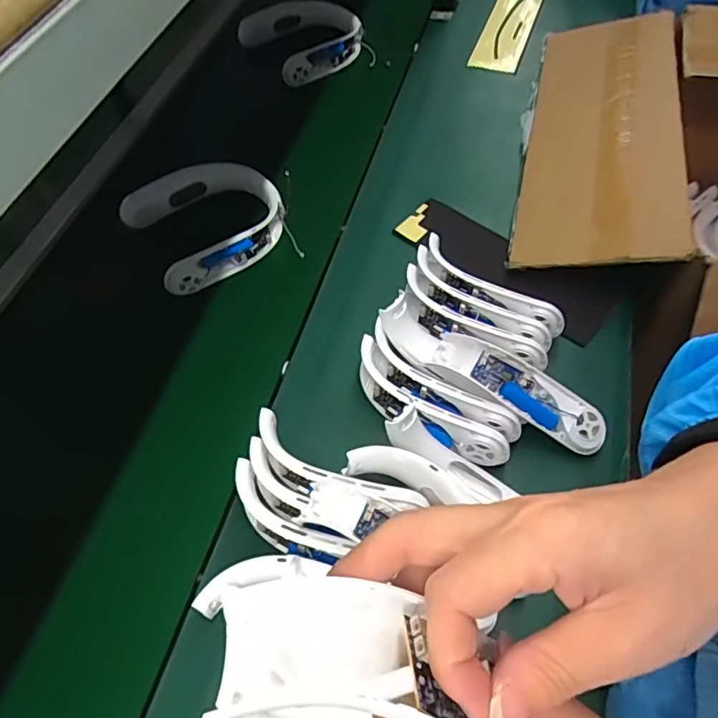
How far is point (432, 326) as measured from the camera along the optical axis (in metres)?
0.634

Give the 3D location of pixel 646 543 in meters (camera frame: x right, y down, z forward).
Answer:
(0.089, 0.057, 0.166)

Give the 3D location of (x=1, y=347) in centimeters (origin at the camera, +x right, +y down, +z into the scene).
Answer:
(-51.5, -1.7, 77.3)

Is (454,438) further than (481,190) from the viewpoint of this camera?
No

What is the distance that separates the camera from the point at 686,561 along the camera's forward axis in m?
0.167

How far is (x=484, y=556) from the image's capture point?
0.168 m

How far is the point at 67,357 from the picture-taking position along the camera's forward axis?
820 millimetres

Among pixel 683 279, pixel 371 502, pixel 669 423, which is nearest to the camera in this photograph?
pixel 669 423

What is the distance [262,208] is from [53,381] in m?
0.410

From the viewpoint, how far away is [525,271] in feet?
2.223

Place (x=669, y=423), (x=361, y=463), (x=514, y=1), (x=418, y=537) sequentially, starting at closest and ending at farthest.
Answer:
(x=418, y=537)
(x=669, y=423)
(x=361, y=463)
(x=514, y=1)

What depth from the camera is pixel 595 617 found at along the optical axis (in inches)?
6.57

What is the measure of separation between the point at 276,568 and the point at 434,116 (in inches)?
29.08

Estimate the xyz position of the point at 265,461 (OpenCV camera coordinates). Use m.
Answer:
(-0.093, 0.101, 0.531)

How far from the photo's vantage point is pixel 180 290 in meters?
0.706

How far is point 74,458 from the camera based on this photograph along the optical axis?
2.659 feet

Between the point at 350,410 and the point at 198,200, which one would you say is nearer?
the point at 350,410

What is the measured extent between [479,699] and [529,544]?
0.161 feet

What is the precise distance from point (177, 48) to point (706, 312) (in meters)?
1.352

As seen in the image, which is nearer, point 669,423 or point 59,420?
point 669,423

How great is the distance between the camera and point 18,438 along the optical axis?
2.539 feet

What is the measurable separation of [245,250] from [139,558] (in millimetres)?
481

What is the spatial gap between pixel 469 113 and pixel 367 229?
0.976ft
